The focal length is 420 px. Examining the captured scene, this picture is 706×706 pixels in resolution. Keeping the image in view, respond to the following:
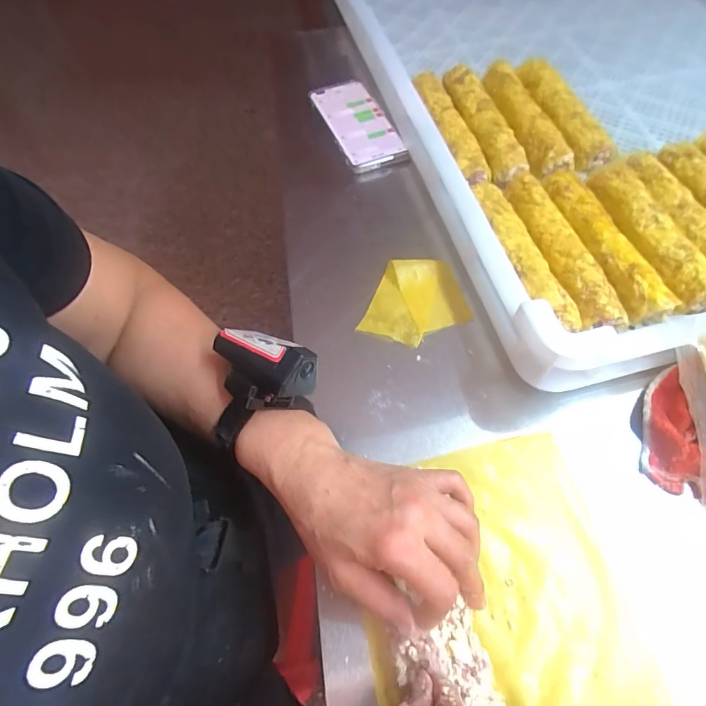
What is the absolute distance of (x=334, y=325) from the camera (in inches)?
15.96

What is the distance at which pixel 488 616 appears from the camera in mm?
269

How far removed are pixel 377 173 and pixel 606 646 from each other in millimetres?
511

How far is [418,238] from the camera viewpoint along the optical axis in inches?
18.38

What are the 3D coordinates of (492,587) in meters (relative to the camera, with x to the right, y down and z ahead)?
(0.101, 0.168, 0.278)

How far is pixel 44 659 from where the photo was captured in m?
0.16

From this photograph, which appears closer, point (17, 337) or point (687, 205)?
point (17, 337)

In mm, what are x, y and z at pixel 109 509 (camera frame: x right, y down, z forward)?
(-101, 67, 184)

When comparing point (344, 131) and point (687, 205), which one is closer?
point (687, 205)

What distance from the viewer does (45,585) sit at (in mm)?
163

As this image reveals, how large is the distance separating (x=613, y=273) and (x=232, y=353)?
340 millimetres

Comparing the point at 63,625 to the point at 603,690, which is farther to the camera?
the point at 603,690

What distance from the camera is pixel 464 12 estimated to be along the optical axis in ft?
2.22

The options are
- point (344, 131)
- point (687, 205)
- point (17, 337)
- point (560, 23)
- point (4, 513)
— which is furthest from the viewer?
point (560, 23)

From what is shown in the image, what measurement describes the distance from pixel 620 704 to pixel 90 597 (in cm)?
30.9

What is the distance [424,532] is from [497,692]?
12.3 centimetres

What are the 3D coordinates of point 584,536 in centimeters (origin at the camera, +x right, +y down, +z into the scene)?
(17.7, 14.0, 29.1)

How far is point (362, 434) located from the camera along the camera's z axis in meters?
0.36

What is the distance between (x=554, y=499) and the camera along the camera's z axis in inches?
11.93

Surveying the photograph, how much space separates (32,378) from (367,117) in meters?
0.51

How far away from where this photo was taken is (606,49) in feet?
1.93

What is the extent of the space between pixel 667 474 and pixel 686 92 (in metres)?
0.53

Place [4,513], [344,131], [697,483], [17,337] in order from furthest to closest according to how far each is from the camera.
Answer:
[344,131] → [697,483] → [17,337] → [4,513]
